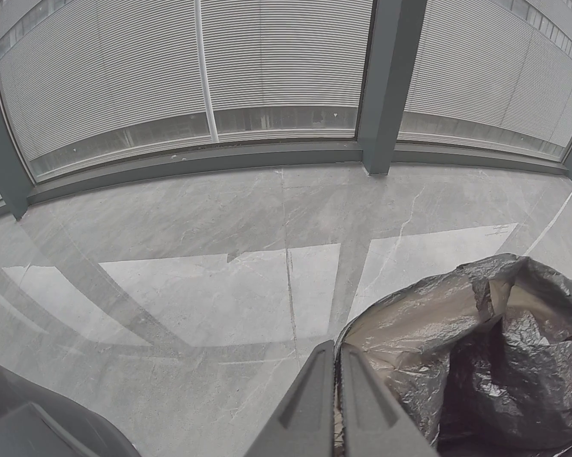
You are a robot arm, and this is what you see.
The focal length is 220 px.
Tell me: pixel (272,148) or pixel (429,261), which is nearer the camera?
A: pixel (429,261) B: pixel (272,148)
Answer: A
how far is pixel (440,207) from pixel (192,392) in real life
A: 271.3 cm B: 171.2 cm C: 68.1 cm D: 108.0 cm
Answer: C
Of pixel (330,263) and pixel (192,392), which sits deeper in the scene?
A: pixel (330,263) B: pixel (192,392)
Answer: A
